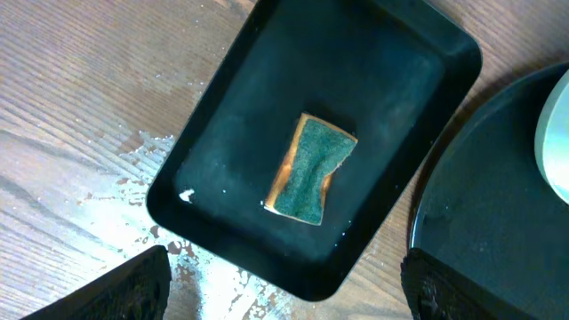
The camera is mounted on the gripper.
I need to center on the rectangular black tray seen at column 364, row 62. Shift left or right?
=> right
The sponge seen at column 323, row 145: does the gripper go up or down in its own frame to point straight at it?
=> down
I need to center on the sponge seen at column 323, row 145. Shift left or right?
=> right
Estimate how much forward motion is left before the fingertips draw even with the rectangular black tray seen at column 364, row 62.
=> 8.5 in
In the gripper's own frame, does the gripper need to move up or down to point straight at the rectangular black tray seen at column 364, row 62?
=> up
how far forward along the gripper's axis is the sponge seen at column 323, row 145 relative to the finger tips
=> 6.3 in
